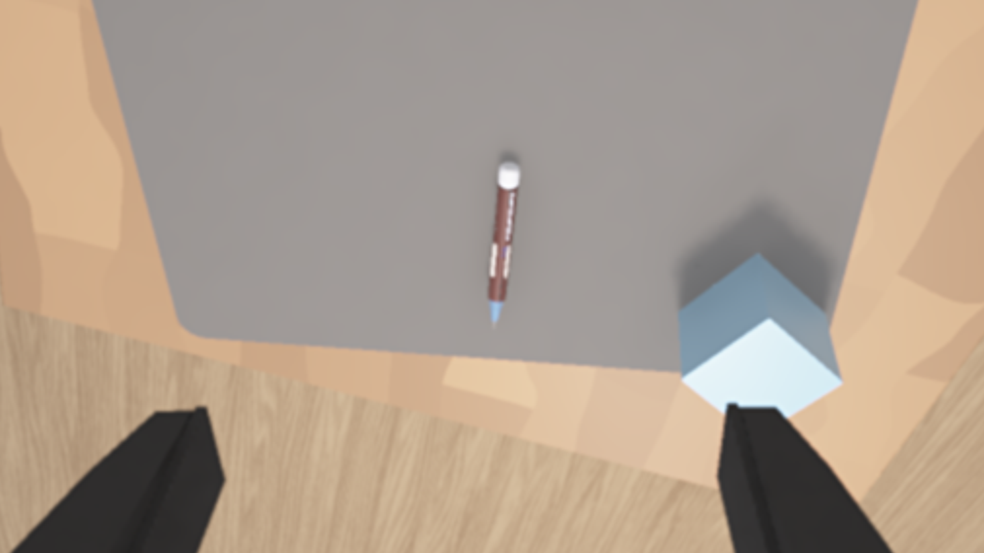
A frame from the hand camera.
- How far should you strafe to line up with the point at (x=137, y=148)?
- 7.1 inches left or so.
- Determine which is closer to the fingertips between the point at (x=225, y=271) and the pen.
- I'd say the pen.
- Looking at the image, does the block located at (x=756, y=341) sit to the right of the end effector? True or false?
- true
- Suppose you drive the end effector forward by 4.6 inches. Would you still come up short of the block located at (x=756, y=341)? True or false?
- true
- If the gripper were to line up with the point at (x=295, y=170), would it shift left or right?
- Going by the photo, left.
